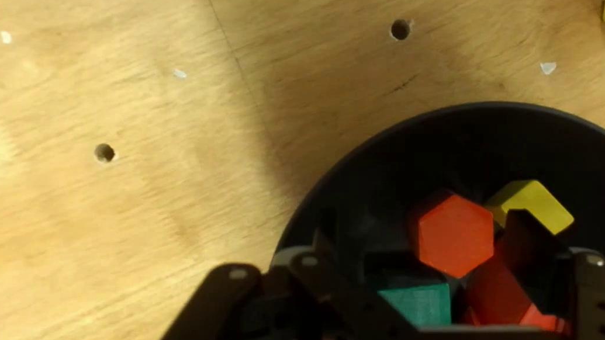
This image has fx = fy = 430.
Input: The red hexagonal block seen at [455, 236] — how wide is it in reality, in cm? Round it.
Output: I'd estimate 4 centimeters.
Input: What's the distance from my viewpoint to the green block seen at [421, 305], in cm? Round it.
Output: Looks like 20 centimeters.
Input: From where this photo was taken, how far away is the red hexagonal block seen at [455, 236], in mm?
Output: 193 millimeters.
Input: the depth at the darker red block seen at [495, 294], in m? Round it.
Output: It's roughly 0.21 meters from the lens.
